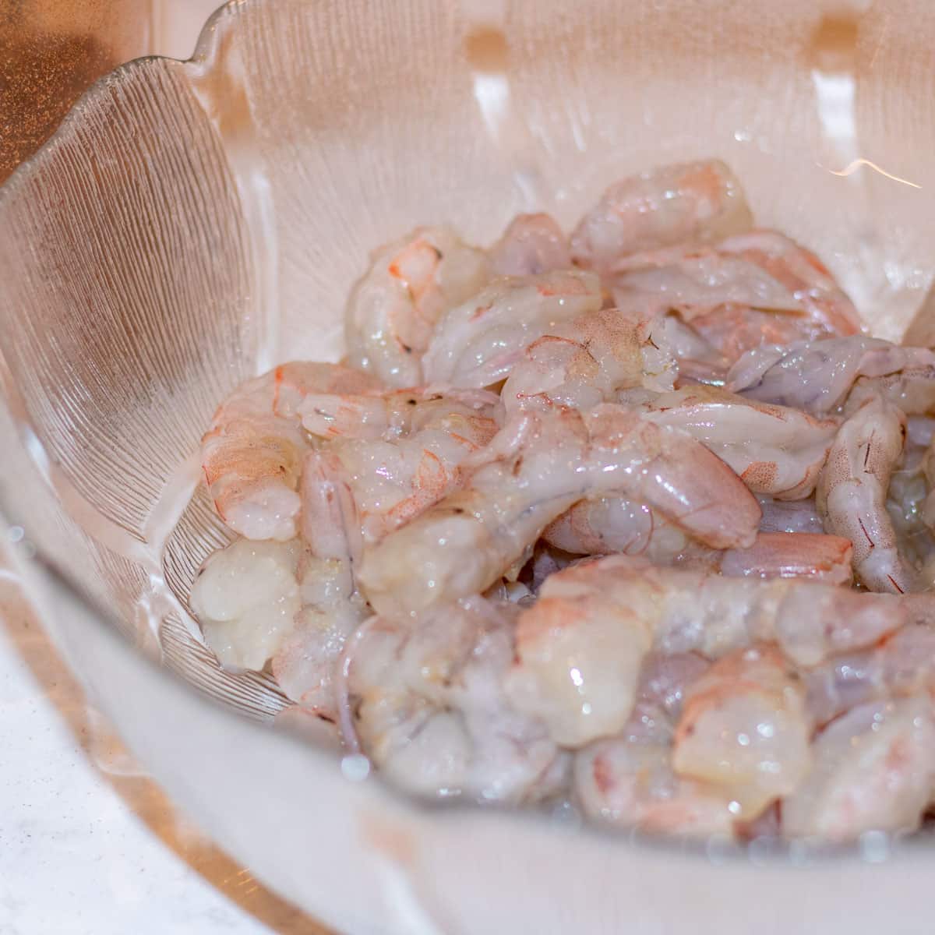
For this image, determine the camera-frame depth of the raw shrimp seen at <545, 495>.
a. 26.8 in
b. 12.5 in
b
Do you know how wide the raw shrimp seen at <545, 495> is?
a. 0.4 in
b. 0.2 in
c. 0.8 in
c
